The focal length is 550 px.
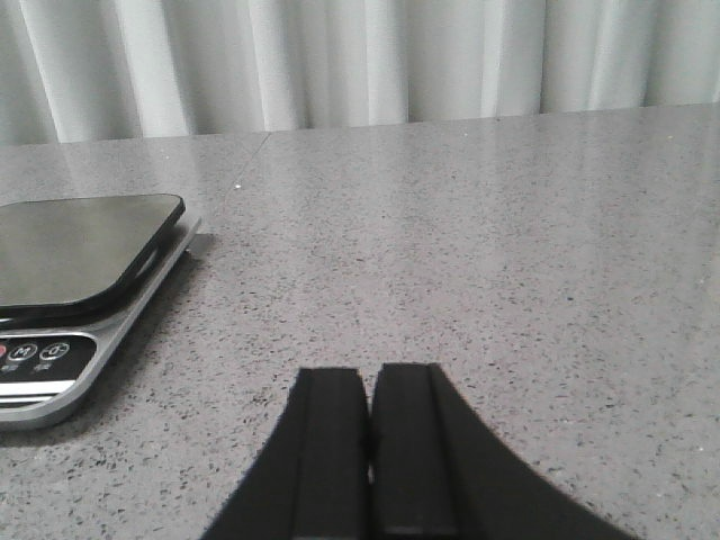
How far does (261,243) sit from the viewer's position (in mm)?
397

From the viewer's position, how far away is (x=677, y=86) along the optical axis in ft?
2.26

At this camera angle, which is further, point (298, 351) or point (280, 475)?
point (298, 351)

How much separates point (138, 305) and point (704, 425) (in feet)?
0.86

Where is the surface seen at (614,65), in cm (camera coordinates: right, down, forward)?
(30.6, -22.6, 66.2)

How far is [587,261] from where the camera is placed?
34.5cm

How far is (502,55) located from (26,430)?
0.61m

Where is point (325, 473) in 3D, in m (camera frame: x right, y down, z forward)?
(-0.004, 0.029, 0.075)

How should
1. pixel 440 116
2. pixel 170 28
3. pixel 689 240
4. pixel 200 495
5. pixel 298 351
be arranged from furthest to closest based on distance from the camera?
pixel 440 116 > pixel 170 28 > pixel 689 240 > pixel 298 351 > pixel 200 495

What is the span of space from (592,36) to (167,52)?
1.643ft

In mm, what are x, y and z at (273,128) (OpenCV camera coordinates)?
(-105, -163, 707)

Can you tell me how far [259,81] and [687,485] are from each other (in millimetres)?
618

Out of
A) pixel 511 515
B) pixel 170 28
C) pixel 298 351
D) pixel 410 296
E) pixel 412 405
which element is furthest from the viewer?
pixel 170 28

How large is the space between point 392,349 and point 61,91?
618 millimetres

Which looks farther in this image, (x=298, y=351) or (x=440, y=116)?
(x=440, y=116)

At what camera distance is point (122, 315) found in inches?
10.94

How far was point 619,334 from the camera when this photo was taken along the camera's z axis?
0.28 m

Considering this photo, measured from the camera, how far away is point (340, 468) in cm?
7.6

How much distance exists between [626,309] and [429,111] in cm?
47.1

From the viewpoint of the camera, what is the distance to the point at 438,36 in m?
0.67

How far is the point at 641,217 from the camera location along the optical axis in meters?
0.40

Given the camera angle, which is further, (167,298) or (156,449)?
(167,298)

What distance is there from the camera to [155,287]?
30.9 cm
